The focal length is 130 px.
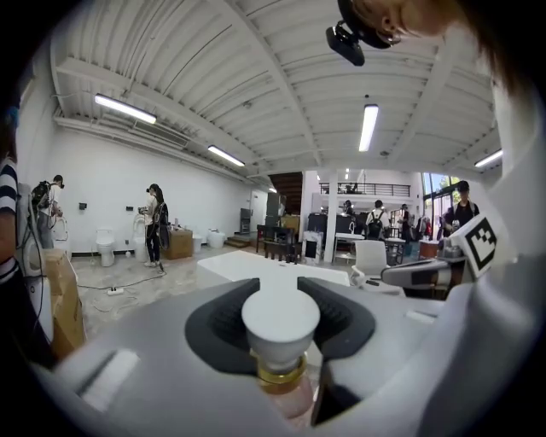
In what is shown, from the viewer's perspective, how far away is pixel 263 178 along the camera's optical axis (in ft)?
17.60

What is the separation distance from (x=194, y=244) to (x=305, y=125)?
3.68m

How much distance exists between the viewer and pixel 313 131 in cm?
227.8

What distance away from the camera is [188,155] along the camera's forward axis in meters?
2.76

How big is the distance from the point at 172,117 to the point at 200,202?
249.1cm

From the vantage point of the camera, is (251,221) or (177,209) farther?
(251,221)

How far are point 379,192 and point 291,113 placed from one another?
869.3cm

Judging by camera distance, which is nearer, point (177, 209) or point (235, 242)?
point (177, 209)

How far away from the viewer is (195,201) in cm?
352.0

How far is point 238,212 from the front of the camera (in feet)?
17.11

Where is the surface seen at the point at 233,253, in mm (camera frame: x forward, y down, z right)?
(1674, 500, -577)

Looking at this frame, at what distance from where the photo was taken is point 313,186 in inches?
197.33

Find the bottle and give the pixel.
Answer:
(281,323)

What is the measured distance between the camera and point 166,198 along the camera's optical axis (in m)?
2.74

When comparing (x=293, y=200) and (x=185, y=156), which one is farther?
(x=293, y=200)

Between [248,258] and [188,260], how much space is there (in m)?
1.83

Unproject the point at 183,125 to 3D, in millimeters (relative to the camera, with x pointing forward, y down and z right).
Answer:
(2034, -1948, -1945)

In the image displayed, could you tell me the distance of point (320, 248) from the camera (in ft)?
9.84
